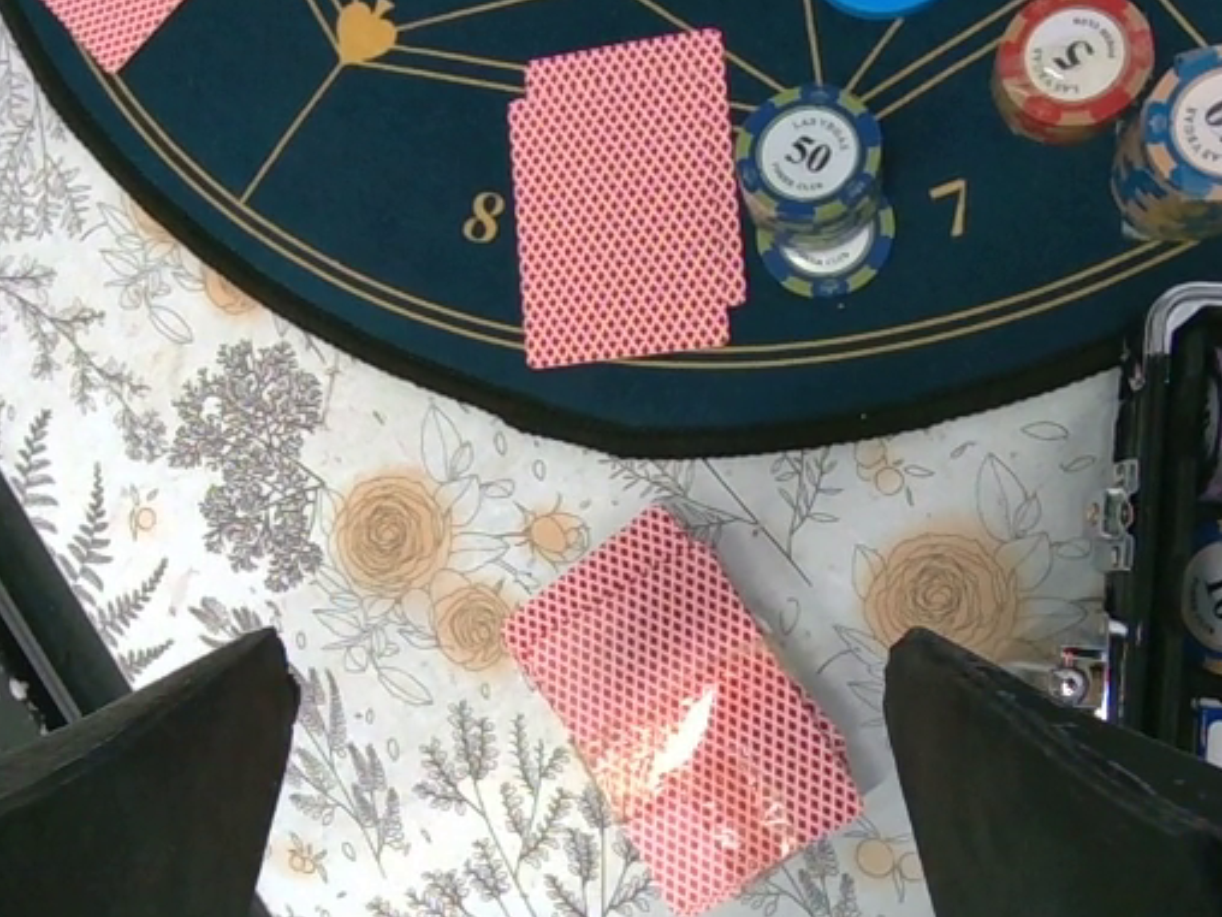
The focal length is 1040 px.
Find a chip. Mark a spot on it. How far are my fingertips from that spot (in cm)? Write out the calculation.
Where the fingertips would meet: pixel (586, 652), depth ~ 14.9 cm
Chip: pixel (1074, 66), depth ~ 28.6 cm
Forward = object depth - fingertip depth = 28.6 - 14.9 = 13.7 cm
Right of the fingertips ~ 13.4 cm
Down from the fingertips ~ -14.5 cm
Total distance = sqrt(forward**2 + right**2 + down**2) = sqrt(13.7**2 + 13.4**2 + (-14.5)**2) = 24.0 cm
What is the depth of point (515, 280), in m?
0.33
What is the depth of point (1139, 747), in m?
0.10
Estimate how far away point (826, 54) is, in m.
0.31
